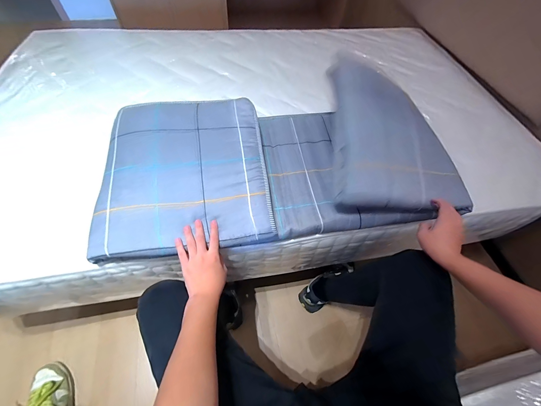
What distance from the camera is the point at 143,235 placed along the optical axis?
1.728 ft

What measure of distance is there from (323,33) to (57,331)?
164.1cm

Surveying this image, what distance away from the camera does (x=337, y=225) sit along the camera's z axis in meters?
0.608

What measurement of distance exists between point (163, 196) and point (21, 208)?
539 mm

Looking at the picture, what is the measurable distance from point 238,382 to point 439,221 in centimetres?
55.3

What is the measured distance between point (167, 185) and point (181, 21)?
1573 millimetres

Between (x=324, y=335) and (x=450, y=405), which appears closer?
(x=450, y=405)

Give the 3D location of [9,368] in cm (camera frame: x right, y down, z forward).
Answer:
(-85.0, 53.8, 77.8)

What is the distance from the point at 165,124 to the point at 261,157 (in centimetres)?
26.4

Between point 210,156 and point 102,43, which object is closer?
point 210,156

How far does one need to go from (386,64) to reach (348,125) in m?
0.705

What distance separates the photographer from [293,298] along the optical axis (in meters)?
1.001

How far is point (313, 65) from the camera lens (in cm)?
96.9

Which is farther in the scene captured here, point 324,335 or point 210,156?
point 324,335

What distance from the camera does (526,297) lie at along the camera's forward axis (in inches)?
15.29

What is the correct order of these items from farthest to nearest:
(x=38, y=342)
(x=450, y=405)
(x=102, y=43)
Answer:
1. (x=102, y=43)
2. (x=38, y=342)
3. (x=450, y=405)

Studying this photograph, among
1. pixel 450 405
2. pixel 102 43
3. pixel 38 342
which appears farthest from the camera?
pixel 102 43

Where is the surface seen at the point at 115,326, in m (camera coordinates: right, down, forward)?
(-0.567, 0.450, 0.873)

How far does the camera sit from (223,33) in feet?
3.516

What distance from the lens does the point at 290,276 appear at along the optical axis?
102.7 centimetres

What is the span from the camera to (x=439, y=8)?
1113mm

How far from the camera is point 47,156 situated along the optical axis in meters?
0.783

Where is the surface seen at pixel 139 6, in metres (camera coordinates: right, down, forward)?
(-0.796, -1.191, 1.450)
